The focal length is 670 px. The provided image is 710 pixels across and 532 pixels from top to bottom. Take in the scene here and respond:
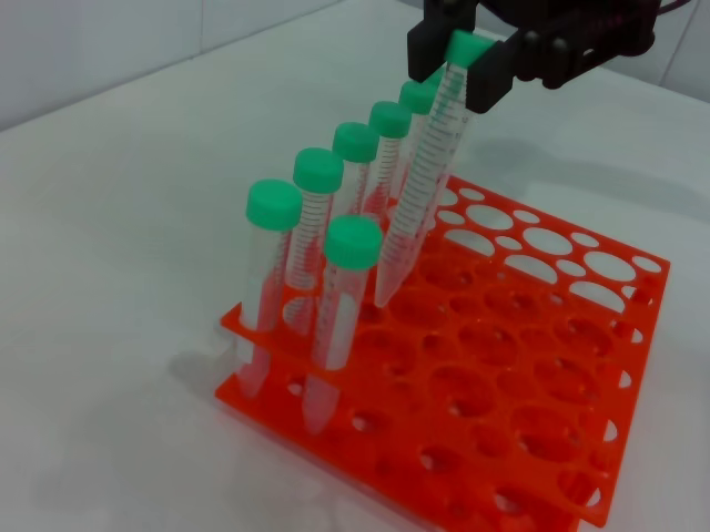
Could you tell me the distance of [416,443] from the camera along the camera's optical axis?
0.304 m

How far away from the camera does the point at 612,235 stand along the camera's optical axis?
1.675 feet

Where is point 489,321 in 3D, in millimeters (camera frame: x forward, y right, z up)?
(327, 69, -25)

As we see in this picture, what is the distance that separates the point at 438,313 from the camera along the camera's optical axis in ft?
1.074

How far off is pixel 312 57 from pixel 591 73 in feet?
1.158

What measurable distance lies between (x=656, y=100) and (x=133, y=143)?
596 millimetres

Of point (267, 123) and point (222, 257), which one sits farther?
point (267, 123)

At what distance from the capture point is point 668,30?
0.822 meters

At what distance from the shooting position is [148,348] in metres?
0.334

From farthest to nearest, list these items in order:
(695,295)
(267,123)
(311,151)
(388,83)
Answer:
(388,83)
(267,123)
(695,295)
(311,151)

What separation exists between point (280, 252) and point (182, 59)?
0.422 meters

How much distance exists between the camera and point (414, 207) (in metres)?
0.315

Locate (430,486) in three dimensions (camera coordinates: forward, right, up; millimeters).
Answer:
(289, 35, -92)

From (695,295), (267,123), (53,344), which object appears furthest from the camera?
(267,123)

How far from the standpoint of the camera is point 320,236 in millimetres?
298

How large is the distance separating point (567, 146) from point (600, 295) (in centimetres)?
25.1

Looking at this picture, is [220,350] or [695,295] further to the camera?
[695,295]

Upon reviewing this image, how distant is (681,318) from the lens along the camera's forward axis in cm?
43.7

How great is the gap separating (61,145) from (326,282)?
0.300m

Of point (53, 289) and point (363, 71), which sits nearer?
point (53, 289)

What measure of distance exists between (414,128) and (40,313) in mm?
218

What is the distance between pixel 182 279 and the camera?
37.9 cm

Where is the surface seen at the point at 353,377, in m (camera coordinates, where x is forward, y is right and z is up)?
(0.271, 0.002, -0.043)
